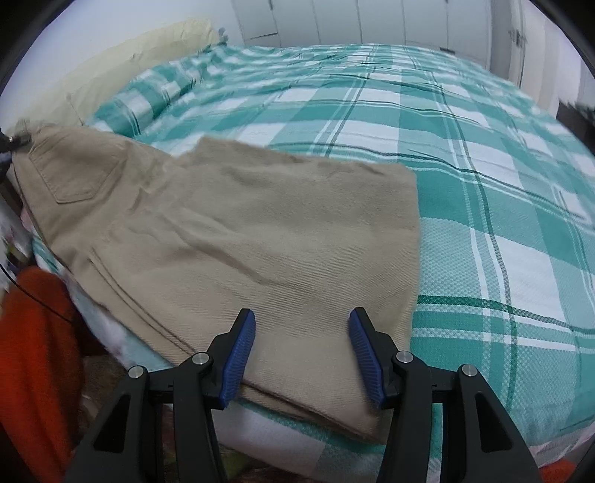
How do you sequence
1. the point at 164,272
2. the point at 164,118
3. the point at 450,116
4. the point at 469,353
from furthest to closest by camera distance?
the point at 164,118
the point at 450,116
the point at 164,272
the point at 469,353

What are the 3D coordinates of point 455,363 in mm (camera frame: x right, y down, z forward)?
(90, 63, 100)

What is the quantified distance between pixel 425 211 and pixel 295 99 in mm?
364

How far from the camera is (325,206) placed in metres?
0.170

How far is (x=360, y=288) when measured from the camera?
0.129 metres

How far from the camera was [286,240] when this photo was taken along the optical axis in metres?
0.157

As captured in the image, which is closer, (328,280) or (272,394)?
(272,394)

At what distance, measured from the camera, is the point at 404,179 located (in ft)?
0.555

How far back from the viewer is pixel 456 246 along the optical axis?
0.145 metres

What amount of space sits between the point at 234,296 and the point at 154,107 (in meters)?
0.835

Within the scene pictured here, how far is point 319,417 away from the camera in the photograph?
0.306 feet

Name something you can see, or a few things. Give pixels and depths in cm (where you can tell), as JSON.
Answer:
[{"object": "cream headboard", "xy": [123, 62]}, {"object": "green-and-white checked bed", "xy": [483, 156], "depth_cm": 20.2}, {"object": "orange cloth", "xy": [33, 356]}]

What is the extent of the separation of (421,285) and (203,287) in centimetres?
14.7

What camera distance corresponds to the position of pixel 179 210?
20.4cm

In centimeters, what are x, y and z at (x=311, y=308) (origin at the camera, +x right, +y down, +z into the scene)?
(0.6, 3.0, 12.7)

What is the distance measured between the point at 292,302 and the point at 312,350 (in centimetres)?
3.1

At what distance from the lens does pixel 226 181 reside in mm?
214

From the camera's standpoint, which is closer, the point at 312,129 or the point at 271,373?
the point at 271,373
